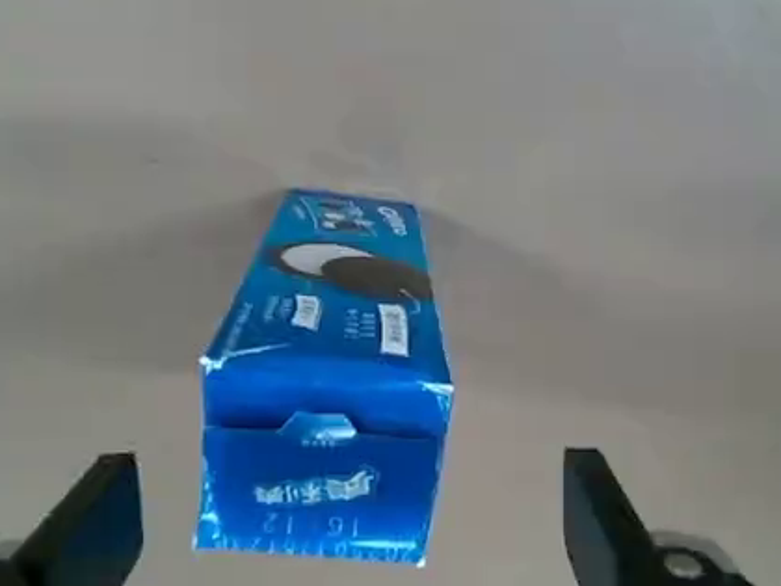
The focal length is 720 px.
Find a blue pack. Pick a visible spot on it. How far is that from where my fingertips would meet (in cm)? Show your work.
Where the fingertips would meet: at (359, 456), depth ≈ 15.6 cm
Blue pack: at (328, 387), depth ≈ 17.0 cm
Forward = object depth − fingertip depth = 17.0 − 15.6 = 1.4 cm
Right of the fingertips ≈ -0.8 cm
Down from the fingertips ≈ -1.1 cm
Straight-line distance = √(forward² + right² + down²) = √(1.4² + (-0.8)² + (-1.1)²) = 2.0 cm
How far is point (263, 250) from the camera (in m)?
0.243
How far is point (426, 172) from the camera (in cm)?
33.7
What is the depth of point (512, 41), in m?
0.325
